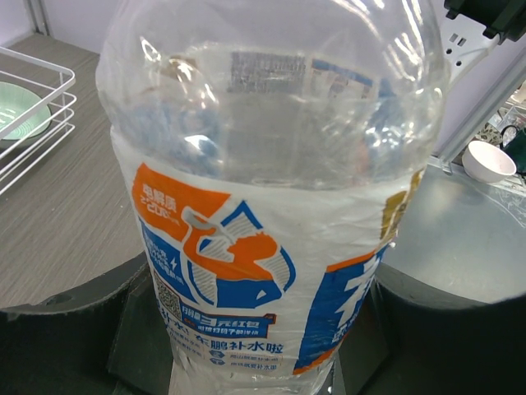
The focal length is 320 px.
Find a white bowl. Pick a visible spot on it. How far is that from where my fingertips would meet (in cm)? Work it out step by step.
Where the fingertips would meet: pixel (256, 239), depth ≈ 14.9 cm
White bowl: pixel (488, 164), depth ≈ 75.8 cm
Forward = object depth − fingertip depth = 75.8 − 14.9 = 60.9 cm
Right of the fingertips ≈ 53.7 cm
Down from the fingertips ≈ -10.0 cm
Total distance = √(forward² + right² + down²) = √(60.9² + 53.7² + (-10.0)²) = 81.8 cm
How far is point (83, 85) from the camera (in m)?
0.649
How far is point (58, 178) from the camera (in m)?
0.491
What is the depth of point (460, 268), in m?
0.565
